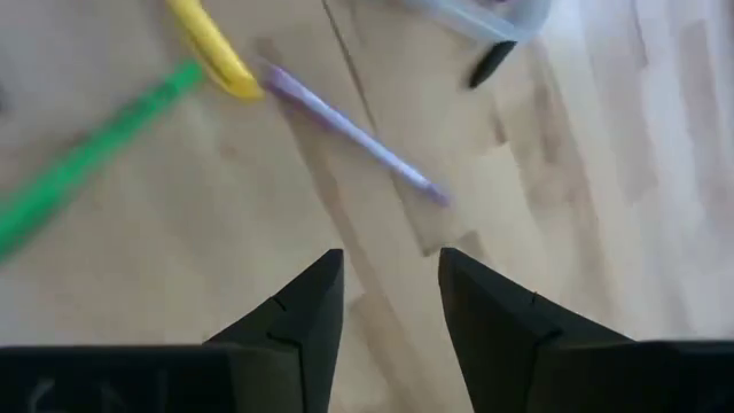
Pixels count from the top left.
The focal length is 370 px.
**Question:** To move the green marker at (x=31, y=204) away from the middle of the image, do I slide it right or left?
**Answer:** left

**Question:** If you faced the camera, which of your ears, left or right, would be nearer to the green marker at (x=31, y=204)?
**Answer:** right

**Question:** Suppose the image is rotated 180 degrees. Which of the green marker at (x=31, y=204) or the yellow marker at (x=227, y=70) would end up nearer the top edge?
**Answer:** the green marker

